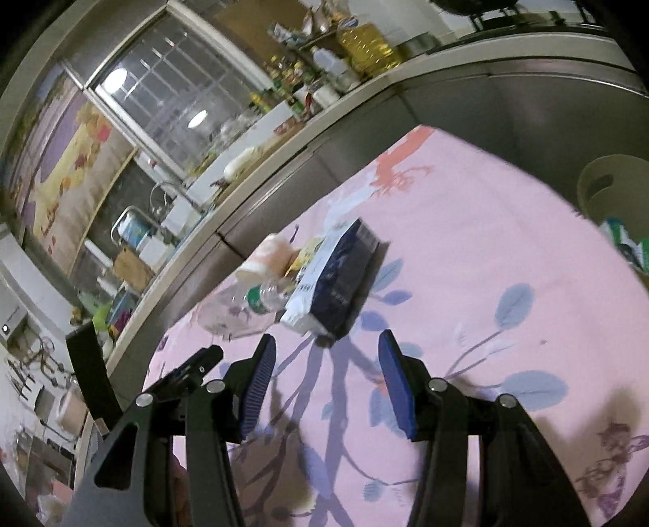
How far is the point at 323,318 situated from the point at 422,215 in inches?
6.35

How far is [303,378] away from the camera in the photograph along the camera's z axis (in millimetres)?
238

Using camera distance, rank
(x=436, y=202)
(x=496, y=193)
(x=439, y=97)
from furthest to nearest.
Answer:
(x=439, y=97)
(x=436, y=202)
(x=496, y=193)

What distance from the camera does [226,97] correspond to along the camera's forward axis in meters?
1.016

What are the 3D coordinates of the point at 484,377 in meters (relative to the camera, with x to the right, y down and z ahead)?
(0.106, 0.067, 0.133)

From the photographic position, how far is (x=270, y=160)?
2.126ft

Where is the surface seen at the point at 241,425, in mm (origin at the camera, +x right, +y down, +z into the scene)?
(-28, 48, 67)

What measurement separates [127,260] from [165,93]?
3.267 feet

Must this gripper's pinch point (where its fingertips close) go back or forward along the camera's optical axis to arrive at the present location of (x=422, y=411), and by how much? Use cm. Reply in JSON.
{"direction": "back", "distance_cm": 5.9}

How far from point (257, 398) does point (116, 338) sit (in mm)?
1439

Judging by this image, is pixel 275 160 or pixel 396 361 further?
pixel 275 160

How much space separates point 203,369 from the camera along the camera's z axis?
0.203 m

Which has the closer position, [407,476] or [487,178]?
[407,476]

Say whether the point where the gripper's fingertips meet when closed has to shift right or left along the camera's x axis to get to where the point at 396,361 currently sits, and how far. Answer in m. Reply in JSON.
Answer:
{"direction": "right", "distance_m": 0.027}

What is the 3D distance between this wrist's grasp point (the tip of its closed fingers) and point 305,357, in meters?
0.136

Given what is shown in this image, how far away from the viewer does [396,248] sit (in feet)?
0.865

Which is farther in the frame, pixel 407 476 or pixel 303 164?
pixel 303 164

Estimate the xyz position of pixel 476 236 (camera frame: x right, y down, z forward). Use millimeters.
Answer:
(138, -37, 198)

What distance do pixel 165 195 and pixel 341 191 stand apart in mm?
1128

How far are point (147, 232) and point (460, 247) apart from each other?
1414mm

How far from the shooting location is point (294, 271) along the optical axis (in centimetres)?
35.5

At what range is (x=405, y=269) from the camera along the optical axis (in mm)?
237

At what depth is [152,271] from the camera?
1.156 metres

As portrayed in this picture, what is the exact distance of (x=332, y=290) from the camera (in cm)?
23.1

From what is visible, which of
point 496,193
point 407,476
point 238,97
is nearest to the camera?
point 407,476

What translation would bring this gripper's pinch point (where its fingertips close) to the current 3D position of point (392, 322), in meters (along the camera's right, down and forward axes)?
(0.056, 0.003, 0.082)

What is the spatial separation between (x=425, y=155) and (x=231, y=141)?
1.032 m
